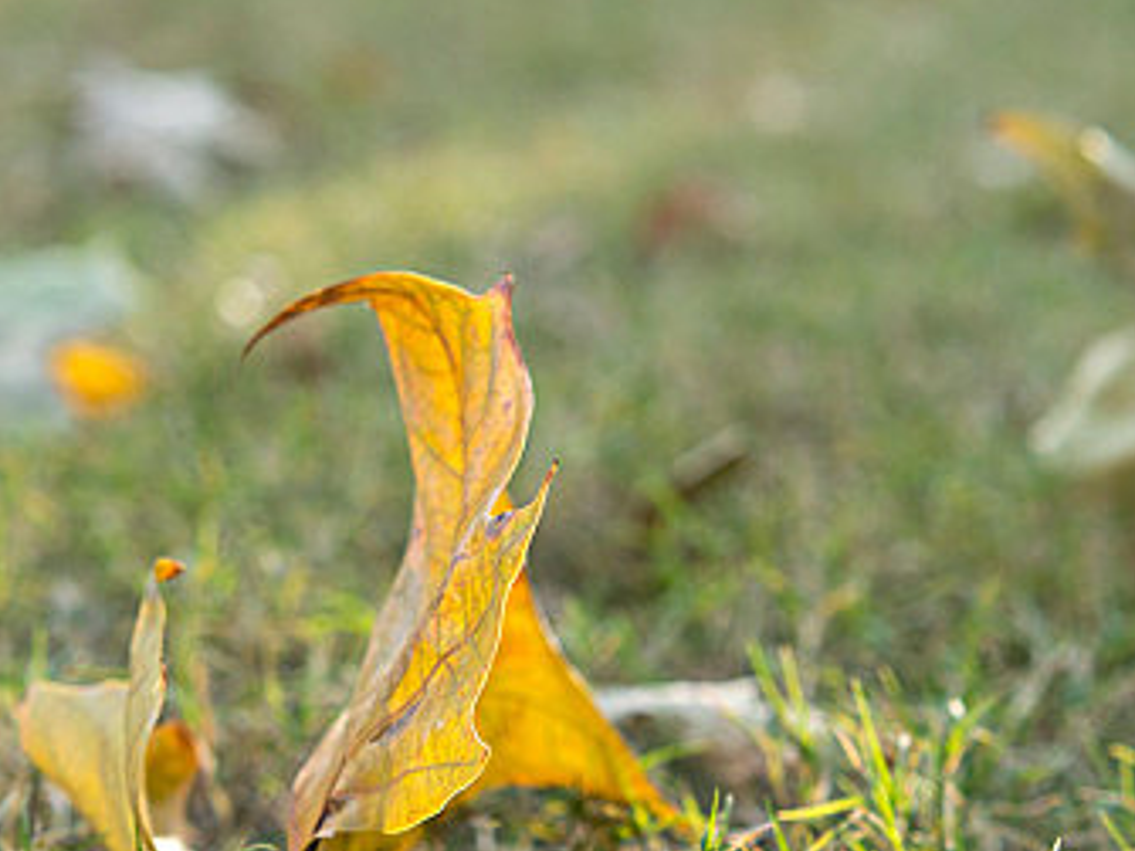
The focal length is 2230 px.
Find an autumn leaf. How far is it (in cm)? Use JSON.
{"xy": [133, 764], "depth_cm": 40.0}
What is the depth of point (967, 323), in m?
0.728
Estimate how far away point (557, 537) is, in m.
0.583
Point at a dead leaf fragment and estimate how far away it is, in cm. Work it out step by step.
Position in the image: (455, 601)
Opposite edges: (428, 818), (455, 289)
Size in the image = √((455 − 428)² + (818 − 289)²) = 530 px
Physical size ≈ 9.3 cm
Distance = focal length × physical size ÷ size in the image = 2230 × 9.3 ÷ 530 = 39.1 cm
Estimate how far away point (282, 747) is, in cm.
48.4
